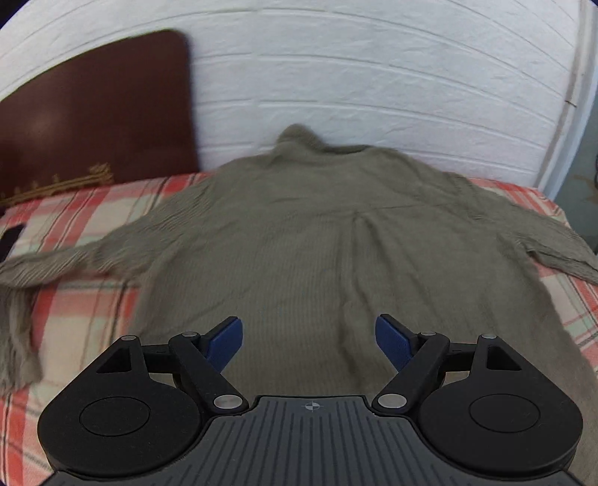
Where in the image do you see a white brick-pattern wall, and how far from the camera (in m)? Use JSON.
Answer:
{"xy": [374, 94], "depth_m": 0.393}

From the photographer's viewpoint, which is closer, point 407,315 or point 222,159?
point 407,315

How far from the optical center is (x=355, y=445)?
0.152 feet

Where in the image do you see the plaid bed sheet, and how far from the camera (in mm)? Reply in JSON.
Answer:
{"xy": [74, 329], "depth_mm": 206}

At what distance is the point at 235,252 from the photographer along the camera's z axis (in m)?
0.279

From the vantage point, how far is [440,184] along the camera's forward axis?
15.20 inches

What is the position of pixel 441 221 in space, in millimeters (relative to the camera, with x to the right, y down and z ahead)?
(175, -41, 341)

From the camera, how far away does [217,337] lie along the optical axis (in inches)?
4.16

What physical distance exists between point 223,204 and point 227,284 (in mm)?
125

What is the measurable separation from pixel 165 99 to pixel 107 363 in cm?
40.2

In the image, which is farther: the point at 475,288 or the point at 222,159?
the point at 222,159

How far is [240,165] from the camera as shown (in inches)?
15.01

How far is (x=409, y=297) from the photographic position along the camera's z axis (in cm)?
25.6

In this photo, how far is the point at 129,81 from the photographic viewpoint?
294 mm

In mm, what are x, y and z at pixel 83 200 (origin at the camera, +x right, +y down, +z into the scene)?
(-392, -89, 361)

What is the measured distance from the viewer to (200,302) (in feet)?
0.787

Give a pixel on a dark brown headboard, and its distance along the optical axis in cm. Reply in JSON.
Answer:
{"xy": [93, 111], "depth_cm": 30.7}

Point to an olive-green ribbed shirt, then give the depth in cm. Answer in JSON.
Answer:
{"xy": [318, 231], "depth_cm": 30.6}

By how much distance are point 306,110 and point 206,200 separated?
212mm

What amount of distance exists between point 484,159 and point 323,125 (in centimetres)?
36.5

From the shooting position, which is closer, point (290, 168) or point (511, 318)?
point (511, 318)
